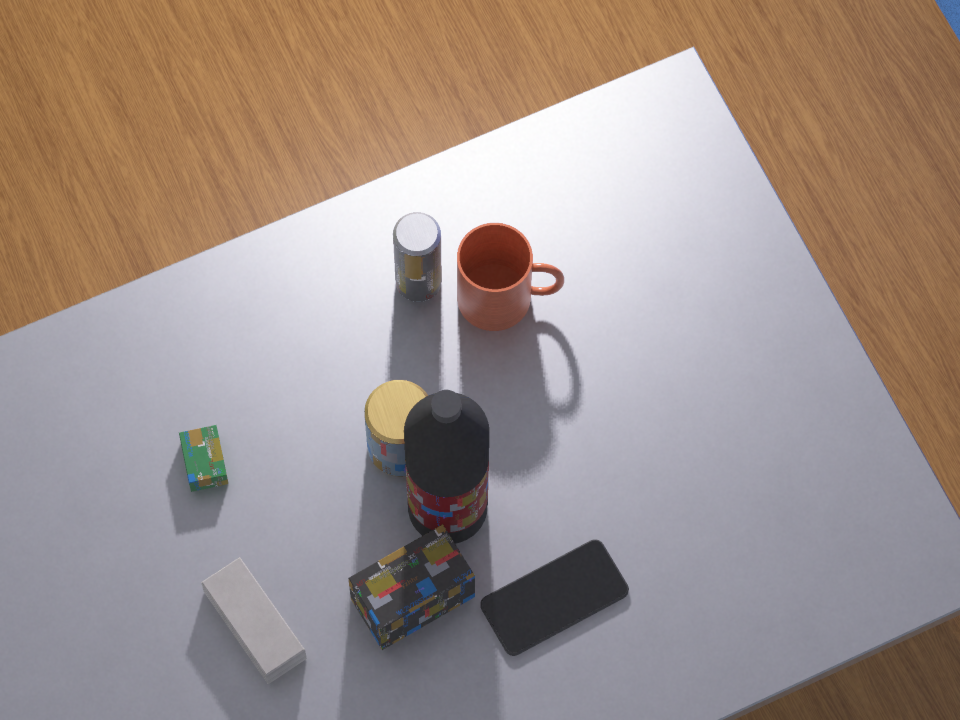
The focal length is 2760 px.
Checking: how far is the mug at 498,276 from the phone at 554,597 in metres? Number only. 0.39
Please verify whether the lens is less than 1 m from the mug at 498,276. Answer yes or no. no
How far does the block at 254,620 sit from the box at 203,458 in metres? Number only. 0.20
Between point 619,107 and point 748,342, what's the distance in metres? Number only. 0.33
